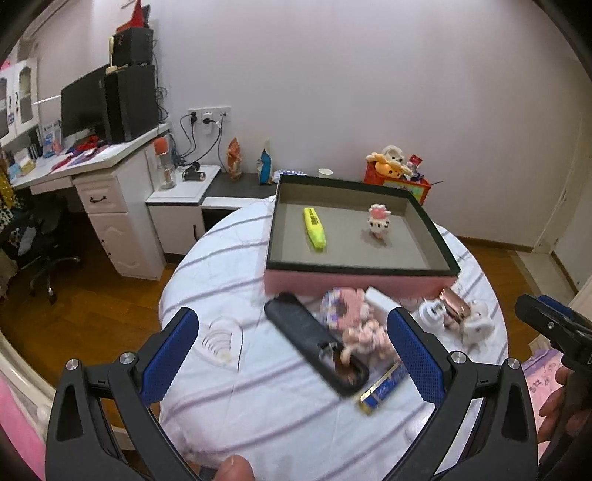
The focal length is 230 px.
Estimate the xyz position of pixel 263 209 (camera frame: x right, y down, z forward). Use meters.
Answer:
(-0.050, -0.063, 0.426)

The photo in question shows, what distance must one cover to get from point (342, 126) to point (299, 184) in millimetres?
853

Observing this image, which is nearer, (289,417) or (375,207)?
(289,417)

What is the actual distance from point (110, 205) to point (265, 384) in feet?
3.240

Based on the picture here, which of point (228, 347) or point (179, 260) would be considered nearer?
point (228, 347)

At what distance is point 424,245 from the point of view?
36.4 cm

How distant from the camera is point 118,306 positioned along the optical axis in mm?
948

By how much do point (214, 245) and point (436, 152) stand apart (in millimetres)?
1393

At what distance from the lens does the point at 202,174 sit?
105.0 centimetres

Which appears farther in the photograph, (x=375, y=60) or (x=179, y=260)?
(x=179, y=260)

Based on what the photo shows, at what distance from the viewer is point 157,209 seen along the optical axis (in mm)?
957

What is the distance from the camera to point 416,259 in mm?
354

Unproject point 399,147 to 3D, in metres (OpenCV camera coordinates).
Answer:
(0.626, -0.550, 1.123)

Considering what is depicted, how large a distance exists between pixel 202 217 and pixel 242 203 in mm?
200

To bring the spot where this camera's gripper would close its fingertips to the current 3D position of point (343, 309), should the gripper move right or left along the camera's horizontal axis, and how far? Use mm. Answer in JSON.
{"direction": "right", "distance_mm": 62}

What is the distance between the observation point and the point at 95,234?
52.48 inches

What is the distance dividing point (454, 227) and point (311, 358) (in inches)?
72.28

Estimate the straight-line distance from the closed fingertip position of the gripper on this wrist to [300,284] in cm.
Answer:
14.4

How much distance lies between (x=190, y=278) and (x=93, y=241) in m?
1.694

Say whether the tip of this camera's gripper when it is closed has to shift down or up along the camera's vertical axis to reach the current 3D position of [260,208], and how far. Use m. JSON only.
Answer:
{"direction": "up", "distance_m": 0.101}

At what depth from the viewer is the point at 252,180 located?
1.174m

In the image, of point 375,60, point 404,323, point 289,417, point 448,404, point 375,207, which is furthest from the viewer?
point 375,60

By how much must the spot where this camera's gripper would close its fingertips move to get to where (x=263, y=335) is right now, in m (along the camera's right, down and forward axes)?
(-0.030, 0.070, 0.112)

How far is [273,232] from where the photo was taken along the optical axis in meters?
0.318

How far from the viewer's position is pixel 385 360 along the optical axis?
0.733ft

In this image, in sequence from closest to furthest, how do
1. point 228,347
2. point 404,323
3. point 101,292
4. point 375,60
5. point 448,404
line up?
point 448,404 → point 404,323 → point 228,347 → point 375,60 → point 101,292

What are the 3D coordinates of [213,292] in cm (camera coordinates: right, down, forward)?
(-9.9, 6.3, 27.8)
